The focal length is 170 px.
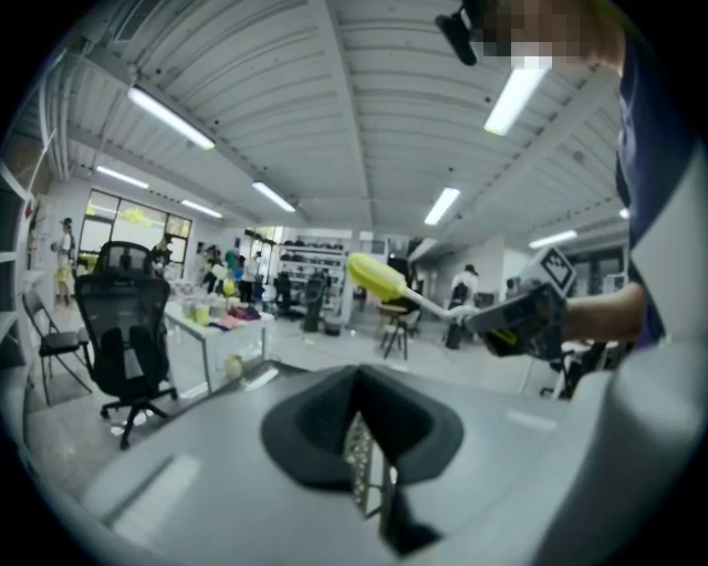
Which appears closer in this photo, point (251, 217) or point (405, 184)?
point (405, 184)

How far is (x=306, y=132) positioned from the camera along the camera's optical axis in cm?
158.4

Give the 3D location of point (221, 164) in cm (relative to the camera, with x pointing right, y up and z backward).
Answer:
(-230.1, 205.7, -203.1)

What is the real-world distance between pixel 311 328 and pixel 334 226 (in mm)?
2847

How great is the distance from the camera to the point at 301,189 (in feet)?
10.033

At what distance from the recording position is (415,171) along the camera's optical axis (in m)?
2.123

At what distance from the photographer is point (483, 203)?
2.118m

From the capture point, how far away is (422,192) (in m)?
2.639

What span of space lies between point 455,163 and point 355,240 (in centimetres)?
298.9

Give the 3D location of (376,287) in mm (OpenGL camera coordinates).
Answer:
(29, -6, -223)

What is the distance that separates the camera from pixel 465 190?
2248 mm

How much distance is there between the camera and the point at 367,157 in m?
1.983

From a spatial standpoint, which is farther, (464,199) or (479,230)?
(479,230)

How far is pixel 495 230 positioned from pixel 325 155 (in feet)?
12.887

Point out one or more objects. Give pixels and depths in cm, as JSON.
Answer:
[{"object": "brush", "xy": [381, 279], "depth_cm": 21.9}]

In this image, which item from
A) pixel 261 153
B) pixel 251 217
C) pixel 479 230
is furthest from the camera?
pixel 251 217

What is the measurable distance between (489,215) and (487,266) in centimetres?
149.4

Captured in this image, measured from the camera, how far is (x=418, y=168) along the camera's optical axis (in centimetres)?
203.3
